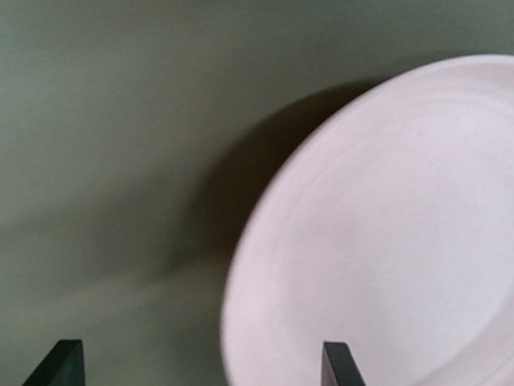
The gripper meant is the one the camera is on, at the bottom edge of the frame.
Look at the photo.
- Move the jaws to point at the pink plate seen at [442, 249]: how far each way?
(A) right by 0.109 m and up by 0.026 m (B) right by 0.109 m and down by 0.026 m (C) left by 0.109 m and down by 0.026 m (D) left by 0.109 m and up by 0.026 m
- (A)
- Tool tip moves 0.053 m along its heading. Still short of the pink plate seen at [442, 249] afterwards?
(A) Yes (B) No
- (A)
